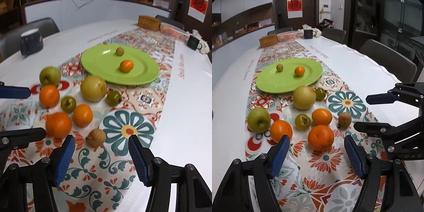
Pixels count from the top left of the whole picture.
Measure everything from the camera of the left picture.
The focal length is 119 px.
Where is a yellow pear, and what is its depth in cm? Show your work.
Pixel: (93, 88)
Opposite edges: (80, 83), (105, 94)
Size in pixels = sqrt((105 - 80)**2 + (94 - 83)**2) = 27 px
Physical size ~ 4.8 cm
Distance = focal length * physical size / size in pixels = 119 * 4.8 / 27 = 21.2 cm
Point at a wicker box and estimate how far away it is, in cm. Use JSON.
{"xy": [149, 23], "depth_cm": 67.8}
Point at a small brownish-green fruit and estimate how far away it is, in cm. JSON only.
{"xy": [119, 51], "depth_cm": 33.7}
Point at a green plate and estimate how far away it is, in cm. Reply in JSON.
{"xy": [99, 65], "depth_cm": 30.7}
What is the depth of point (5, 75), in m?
0.290
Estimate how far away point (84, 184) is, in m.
0.136
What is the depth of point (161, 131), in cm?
19.5
